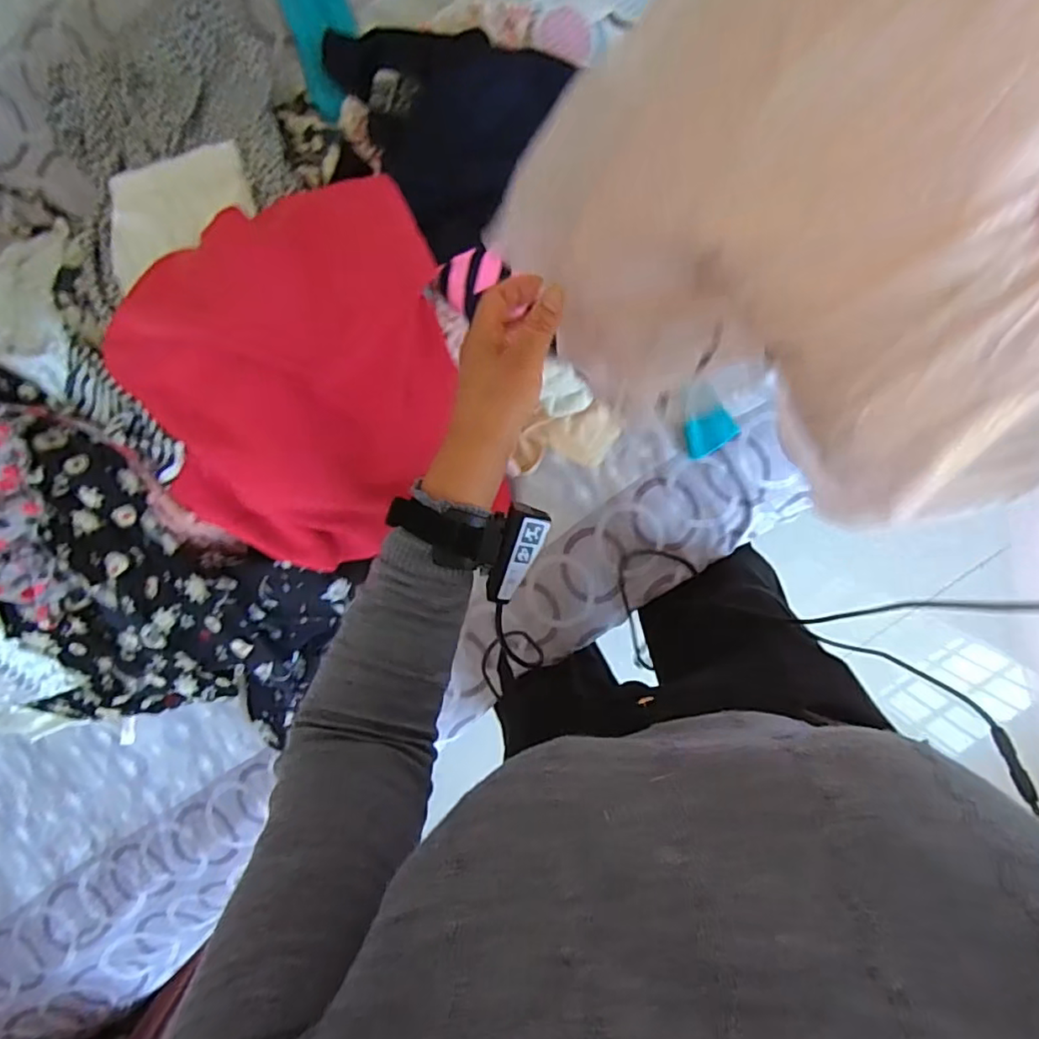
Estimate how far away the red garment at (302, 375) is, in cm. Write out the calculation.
Endpoints: (319, 187), (319, 571)
True span ≈ 41.2 cm
Apparent span = 571 - 187 = 384 px
Focal length ≈ 590 px
Distance = focal length × true span / apparent span = 590 × 41.2 / 384 = 63.3 cm
